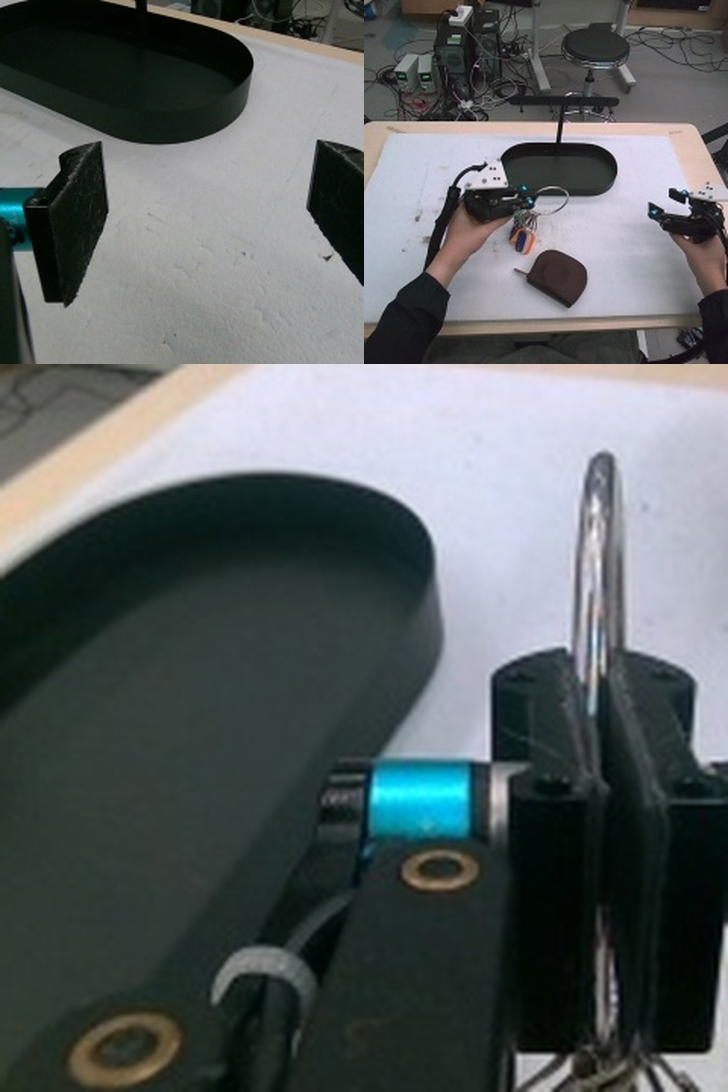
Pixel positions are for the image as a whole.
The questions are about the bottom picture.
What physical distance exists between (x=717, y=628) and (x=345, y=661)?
13.1 cm

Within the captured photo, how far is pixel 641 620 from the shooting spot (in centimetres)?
31.7

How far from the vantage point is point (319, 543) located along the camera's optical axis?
14.74 inches

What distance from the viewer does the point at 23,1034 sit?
239mm

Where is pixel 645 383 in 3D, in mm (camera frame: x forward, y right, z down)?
(453, 145, -178)

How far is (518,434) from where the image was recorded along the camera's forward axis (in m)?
0.43

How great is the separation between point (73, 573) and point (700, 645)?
0.23m

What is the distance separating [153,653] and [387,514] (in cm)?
9.9

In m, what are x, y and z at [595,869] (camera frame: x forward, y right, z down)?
(0.082, 0.021, 0.013)

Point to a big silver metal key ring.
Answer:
(595, 573)

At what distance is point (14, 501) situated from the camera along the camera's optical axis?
0.49 m

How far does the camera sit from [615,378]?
0.48 m

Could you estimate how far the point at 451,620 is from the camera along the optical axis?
334 mm

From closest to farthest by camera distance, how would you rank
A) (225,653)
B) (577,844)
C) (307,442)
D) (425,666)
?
(577,844) → (425,666) → (225,653) → (307,442)

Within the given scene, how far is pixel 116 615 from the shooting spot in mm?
365

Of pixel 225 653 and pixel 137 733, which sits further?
pixel 225 653

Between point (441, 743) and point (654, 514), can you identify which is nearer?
point (441, 743)

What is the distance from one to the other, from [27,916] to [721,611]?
242 millimetres
